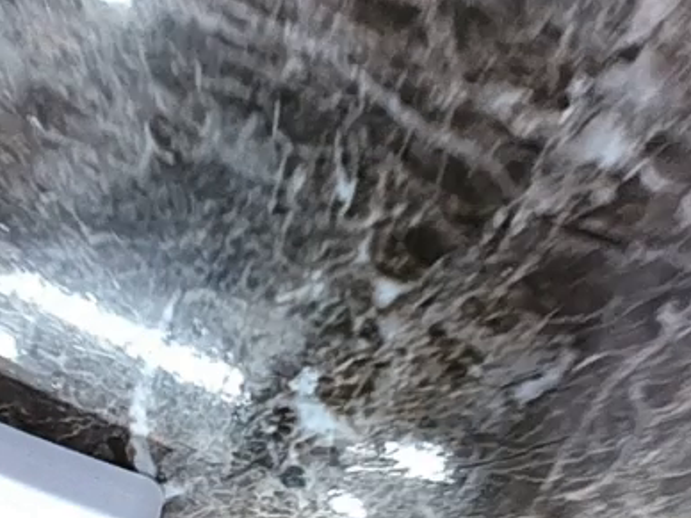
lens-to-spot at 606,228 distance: 4 in
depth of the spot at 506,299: 5 in
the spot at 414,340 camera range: 5 in
